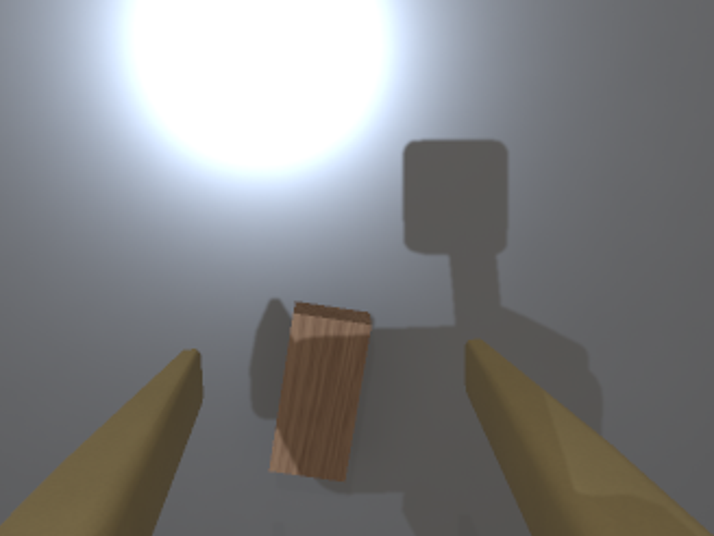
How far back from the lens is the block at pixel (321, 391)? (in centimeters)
28.4 centimeters.
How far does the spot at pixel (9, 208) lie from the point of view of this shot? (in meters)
0.276 meters.
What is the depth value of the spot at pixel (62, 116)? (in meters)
0.268 meters.
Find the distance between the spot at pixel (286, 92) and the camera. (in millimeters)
269 millimeters.
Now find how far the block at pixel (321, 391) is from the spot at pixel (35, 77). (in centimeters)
17.7 centimeters.
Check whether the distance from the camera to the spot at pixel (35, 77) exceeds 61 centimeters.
No.
